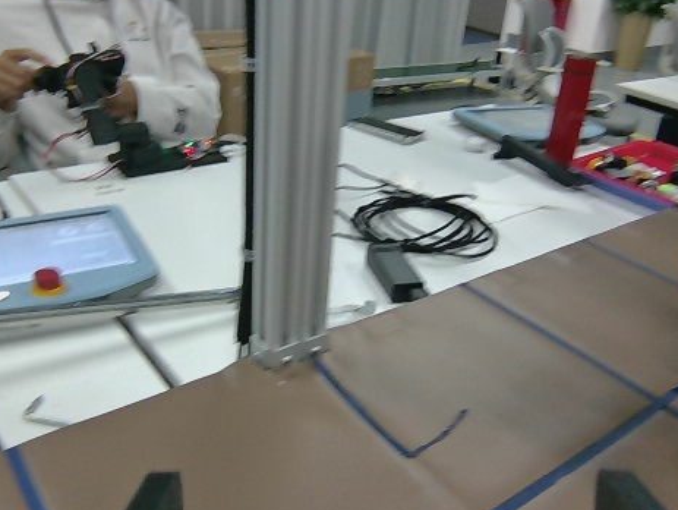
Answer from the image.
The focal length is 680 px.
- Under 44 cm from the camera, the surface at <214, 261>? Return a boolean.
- False
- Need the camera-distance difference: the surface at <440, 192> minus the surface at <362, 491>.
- It's 71.5 cm deeper.
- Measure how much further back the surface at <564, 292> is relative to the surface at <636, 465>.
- The surface at <564, 292> sits 23.4 cm further back.
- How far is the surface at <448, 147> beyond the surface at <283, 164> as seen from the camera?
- By about 94.0 cm.
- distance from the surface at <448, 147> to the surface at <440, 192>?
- Around 26.2 cm, point to point.
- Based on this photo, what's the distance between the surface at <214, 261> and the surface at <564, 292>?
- Best guess: 45.0 cm.
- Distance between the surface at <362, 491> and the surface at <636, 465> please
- 22.7 cm or so.
